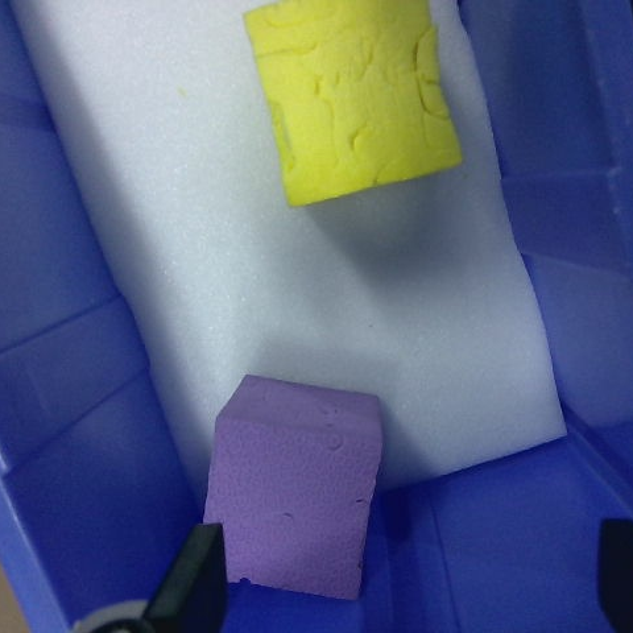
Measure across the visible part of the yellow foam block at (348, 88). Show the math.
Actual size: about 5.3 cm
Endpoints: (271, 107), (439, 67)
Size in the image = sqrt((439 - 271)^2 + (107 - 67)^2) = 173 px
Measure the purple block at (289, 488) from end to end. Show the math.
Actual size: about 7.8 cm
Endpoints: (274, 587), (306, 387)
Size in the image = sqrt((306 - 274)^2 + (587 - 387)^2) = 203 px
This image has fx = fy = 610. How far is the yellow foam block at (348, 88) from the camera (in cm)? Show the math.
Depth = focal length * actual size / size in the image = 610 * 5.3 / 173 = 18.7 cm
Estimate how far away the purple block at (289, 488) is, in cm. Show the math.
Depth = focal length * actual size / size in the image = 610 * 7.8 / 203 = 23.4 cm
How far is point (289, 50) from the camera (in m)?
0.19
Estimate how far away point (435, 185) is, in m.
0.25
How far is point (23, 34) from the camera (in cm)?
23.9
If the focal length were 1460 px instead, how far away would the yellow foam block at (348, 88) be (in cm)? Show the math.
Depth = focal length * actual size / size in the image = 1460 * 5.3 / 173 = 44.7 cm
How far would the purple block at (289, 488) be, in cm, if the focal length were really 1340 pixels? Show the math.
Depth = focal length * actual size / size in the image = 1340 * 7.8 / 203 = 51.5 cm
